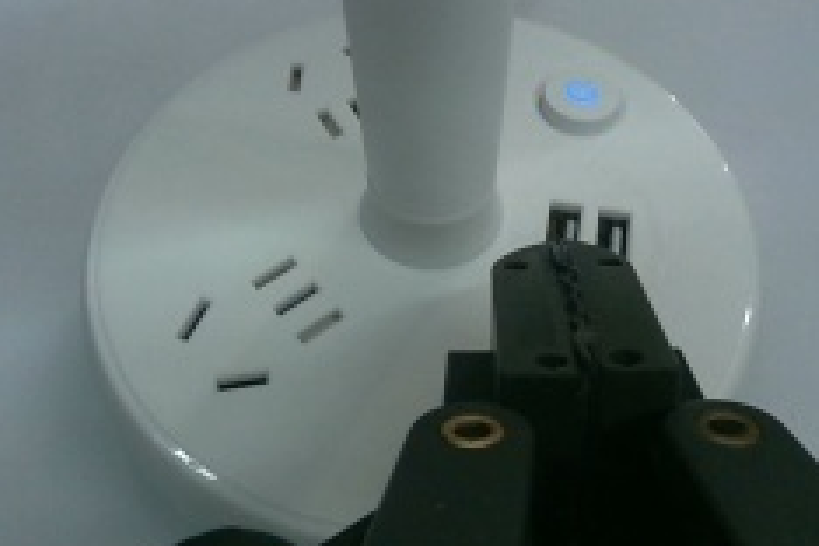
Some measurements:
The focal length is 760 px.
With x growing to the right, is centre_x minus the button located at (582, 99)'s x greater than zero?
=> no
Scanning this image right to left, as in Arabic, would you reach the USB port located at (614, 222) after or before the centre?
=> before
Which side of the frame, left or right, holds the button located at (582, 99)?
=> right
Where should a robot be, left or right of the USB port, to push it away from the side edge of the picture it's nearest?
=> right
